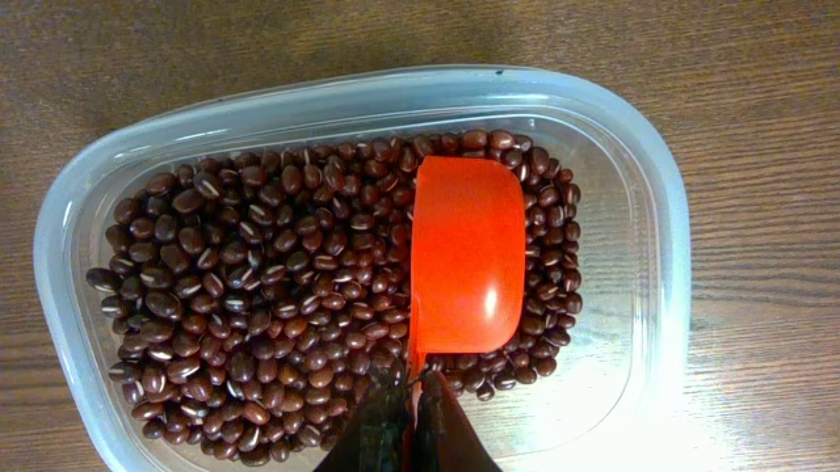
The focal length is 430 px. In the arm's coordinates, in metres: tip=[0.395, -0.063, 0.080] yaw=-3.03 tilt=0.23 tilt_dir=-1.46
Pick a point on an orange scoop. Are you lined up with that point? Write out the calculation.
Orange scoop: pixel (467, 234)
Spot straight below the gripper: (416, 347)
Error right in the picture ~ 0.014 m
Error up in the picture ~ 0.032 m
Picture right, in the arm's axes = (cos(yaw), sin(yaw)) = (cos(-3.03), sin(-3.03)) = (-0.994, -0.111)
Picture up, in the arm's axes = (-sin(yaw), cos(yaw)) = (0.111, -0.994)
Move = error right * picture right + error up * picture up = 0.014 * (-0.994, -0.111) + 0.032 * (0.111, -0.994) = (-0.010, -0.033) m
Goal = tip + move = (0.395, -0.063) + (-0.010, -0.033) = (0.385, -0.096) m
Length of the move = sqrt((-0.010)**2 + (-0.033)**2) = 0.034 m
Lined up (within 0.02 m)? 0.034 >= 0.02, so no
